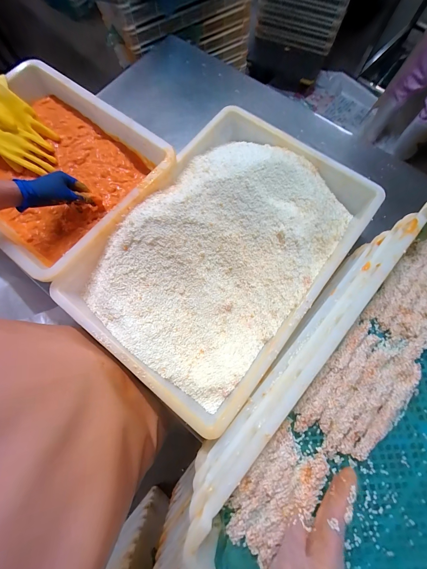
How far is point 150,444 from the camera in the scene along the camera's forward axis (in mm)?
400

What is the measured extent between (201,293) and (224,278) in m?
0.06

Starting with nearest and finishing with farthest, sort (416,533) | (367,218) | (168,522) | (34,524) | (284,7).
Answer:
(34,524), (416,533), (367,218), (168,522), (284,7)

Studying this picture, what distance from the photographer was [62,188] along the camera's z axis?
0.45 m

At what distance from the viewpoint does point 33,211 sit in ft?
1.70

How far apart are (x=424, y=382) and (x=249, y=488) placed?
10.91 inches

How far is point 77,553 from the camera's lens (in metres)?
0.19

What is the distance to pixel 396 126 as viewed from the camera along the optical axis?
1504mm

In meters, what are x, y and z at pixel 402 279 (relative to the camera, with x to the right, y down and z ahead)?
(0.286, -0.008, 0.337)

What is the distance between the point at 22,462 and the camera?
0.18 m

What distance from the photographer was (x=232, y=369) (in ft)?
1.40

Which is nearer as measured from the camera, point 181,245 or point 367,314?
point 367,314

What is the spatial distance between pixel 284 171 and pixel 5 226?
62.5 cm

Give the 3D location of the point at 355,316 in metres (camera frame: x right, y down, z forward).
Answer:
(0.192, 0.044, 0.301)

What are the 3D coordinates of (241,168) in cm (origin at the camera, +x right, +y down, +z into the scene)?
(5.7, -24.1, 46.2)

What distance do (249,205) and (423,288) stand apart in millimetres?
326

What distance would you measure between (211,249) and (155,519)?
122.6cm

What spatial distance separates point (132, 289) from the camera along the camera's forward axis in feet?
1.47

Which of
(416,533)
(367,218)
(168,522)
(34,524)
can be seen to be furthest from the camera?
(168,522)

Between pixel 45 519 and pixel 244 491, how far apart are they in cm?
20.7

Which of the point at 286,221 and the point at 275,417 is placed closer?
the point at 275,417

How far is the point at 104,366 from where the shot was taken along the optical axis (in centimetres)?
35.5

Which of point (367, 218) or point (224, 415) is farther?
point (367, 218)
